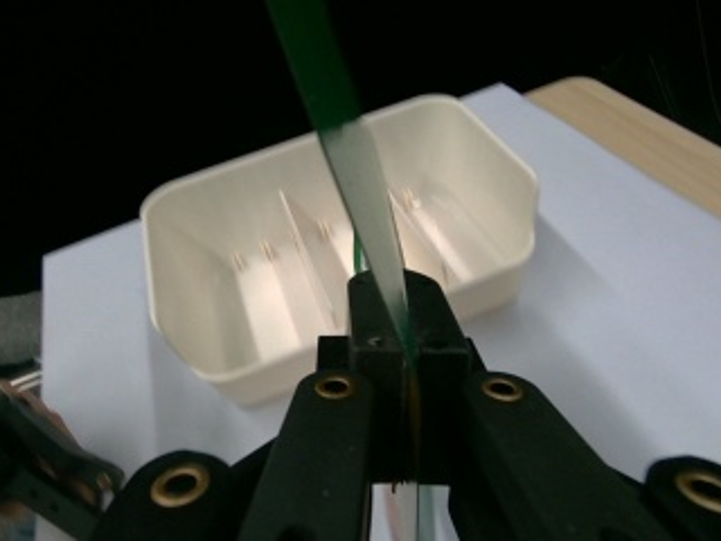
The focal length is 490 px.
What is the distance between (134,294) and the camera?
1.310ft

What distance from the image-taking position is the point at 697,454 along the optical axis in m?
0.263

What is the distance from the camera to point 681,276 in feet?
1.112

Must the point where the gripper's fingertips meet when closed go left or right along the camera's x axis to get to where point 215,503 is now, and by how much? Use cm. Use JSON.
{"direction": "left", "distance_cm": 2.0}

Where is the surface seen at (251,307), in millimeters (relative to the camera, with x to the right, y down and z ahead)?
(-84, 28, 373)

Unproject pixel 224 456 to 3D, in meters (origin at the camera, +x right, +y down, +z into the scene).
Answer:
(-0.084, 0.115, 0.298)

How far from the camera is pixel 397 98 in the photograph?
1.187m

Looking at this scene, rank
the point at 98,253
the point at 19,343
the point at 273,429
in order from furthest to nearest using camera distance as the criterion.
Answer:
the point at 19,343 → the point at 98,253 → the point at 273,429

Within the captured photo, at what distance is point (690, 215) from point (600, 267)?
0.088 m

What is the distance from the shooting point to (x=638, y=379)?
0.295m

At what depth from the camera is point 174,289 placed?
1.023 feet

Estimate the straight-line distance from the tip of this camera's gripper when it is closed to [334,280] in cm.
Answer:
26.2

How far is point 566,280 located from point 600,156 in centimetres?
15.0

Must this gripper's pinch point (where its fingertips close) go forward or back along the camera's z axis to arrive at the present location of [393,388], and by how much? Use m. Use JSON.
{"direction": "back", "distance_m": 0.035}

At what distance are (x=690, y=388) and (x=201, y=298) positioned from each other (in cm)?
32.0

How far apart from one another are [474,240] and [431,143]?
0.082 meters

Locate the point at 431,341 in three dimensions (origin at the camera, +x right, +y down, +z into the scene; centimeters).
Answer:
(1.1, 1.1, 7.7)

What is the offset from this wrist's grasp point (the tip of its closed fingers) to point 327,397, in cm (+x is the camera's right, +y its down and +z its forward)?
(-0.9, 1.1, -4.5)

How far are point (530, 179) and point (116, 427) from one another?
0.310 meters

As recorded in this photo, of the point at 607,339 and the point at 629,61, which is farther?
the point at 629,61

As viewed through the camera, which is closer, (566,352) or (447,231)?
(566,352)

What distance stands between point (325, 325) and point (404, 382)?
276 millimetres

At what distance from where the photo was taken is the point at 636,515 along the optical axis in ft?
0.161

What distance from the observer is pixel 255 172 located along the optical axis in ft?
1.151

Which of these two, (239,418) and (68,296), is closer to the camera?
(239,418)

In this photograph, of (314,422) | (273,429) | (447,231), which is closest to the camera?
(314,422)

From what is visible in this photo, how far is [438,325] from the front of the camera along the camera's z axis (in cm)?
8.1
